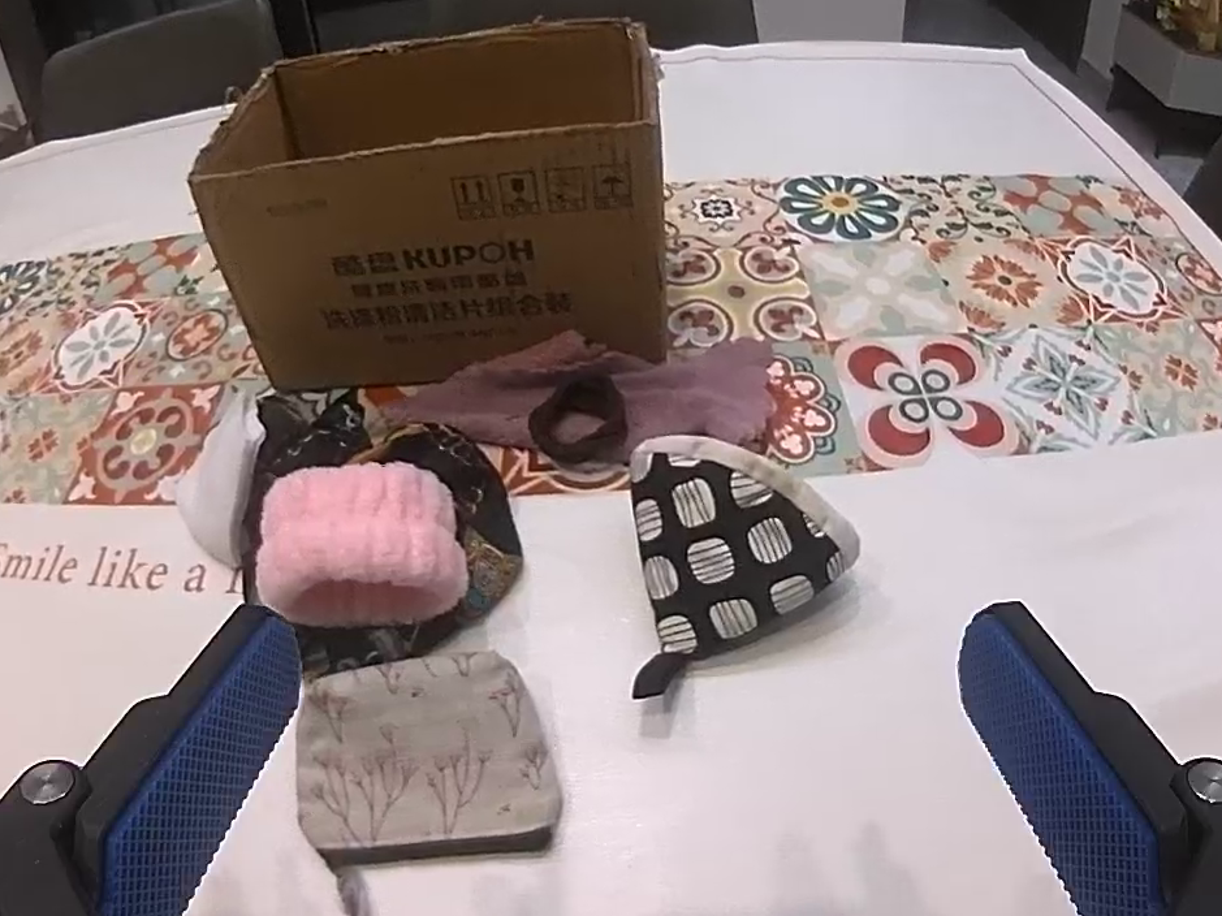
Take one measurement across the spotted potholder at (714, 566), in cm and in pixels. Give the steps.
Real span ≈ 8.6 cm
Edge pixels: (641, 568), (851, 565)
Apparent span = √((851 - 641)² + (568 - 565)²) = 210 px
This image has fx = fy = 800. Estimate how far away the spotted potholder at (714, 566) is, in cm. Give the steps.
Distance = focal length × real span / apparent span = 800 × 8.6 / 210 = 32.8 cm
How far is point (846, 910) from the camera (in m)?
0.236
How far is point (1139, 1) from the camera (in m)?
2.082
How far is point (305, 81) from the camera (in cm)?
45.5
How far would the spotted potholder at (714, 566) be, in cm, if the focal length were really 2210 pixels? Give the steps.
Distance = focal length × real span / apparent span = 2210 × 8.6 / 210 = 90.5 cm
